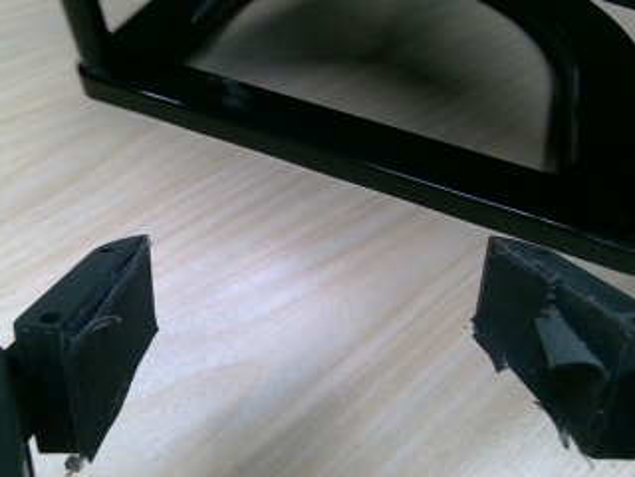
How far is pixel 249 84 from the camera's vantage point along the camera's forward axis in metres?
0.208

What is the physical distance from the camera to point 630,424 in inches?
2.71

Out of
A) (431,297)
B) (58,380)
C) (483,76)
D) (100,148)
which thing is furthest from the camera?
(483,76)

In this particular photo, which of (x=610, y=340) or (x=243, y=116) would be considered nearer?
(x=610, y=340)

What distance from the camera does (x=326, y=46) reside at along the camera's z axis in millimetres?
248

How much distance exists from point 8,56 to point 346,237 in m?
0.209

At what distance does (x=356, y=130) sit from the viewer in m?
0.196

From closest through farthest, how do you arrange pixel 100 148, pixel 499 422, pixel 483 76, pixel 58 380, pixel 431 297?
pixel 58 380 < pixel 499 422 < pixel 431 297 < pixel 100 148 < pixel 483 76

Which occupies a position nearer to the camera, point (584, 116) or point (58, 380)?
point (58, 380)

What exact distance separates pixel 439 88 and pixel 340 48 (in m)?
0.061

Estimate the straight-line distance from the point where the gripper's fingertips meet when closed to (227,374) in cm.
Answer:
5.4

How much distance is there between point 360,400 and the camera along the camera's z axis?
5.48 inches

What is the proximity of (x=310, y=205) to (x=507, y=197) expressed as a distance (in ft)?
0.262

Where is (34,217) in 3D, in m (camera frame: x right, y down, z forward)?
(-0.114, -0.008, 0.163)

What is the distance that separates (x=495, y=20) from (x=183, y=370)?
278mm

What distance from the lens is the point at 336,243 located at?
0.565ft

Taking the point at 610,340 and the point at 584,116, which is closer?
the point at 610,340

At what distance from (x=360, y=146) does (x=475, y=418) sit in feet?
0.372

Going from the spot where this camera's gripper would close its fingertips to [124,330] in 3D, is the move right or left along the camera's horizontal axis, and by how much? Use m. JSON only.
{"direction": "left", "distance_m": 0.034}

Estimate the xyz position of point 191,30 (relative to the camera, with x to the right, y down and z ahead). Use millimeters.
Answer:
(-70, -115, 232)

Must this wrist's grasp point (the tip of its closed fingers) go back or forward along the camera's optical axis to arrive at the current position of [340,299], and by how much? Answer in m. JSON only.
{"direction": "forward", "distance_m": 0.046}

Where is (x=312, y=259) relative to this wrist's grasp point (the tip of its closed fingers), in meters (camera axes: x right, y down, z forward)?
(-0.002, 0.002, 0.054)

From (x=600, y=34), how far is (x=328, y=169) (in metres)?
0.203

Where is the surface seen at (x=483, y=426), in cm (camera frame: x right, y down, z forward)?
(5.2, 5.9, 14.0)

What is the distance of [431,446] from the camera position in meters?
0.134

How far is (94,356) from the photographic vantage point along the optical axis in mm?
65

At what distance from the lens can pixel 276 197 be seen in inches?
7.17
